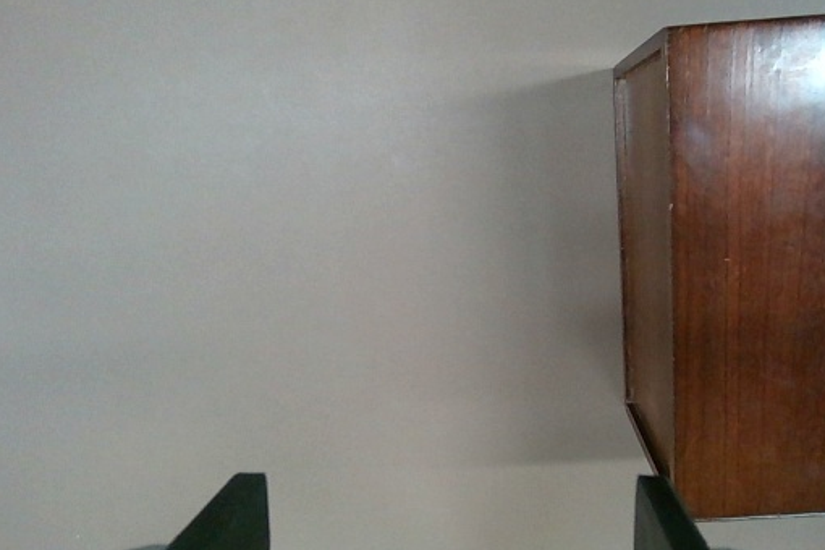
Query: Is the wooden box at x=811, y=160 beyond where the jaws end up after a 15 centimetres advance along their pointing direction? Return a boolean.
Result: true
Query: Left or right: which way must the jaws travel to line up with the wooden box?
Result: right
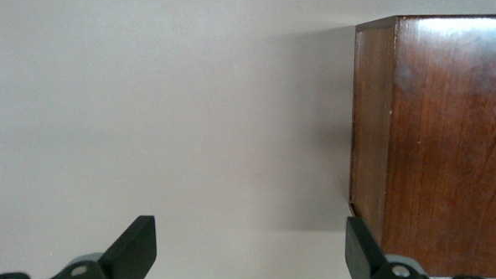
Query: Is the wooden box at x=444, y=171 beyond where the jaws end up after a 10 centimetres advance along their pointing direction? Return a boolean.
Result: true
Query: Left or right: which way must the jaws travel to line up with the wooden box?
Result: right
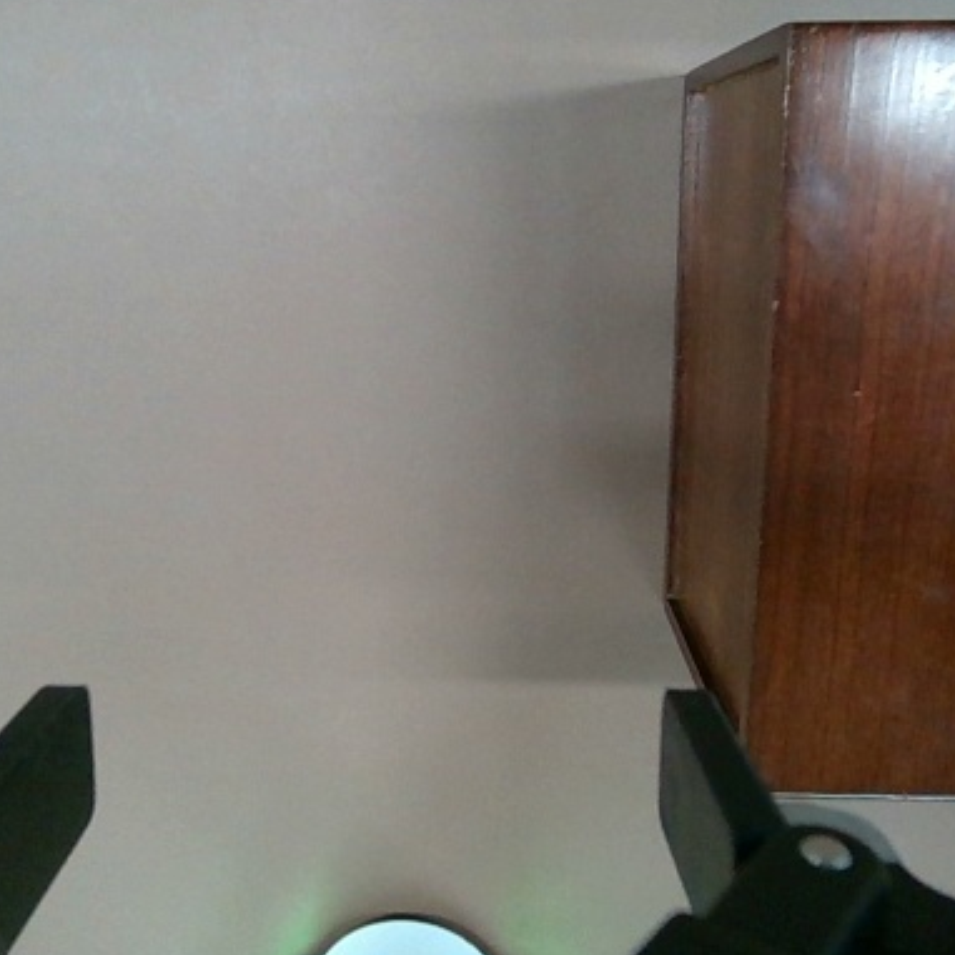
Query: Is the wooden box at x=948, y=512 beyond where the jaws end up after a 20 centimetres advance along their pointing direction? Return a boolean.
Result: true
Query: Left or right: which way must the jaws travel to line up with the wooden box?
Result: right
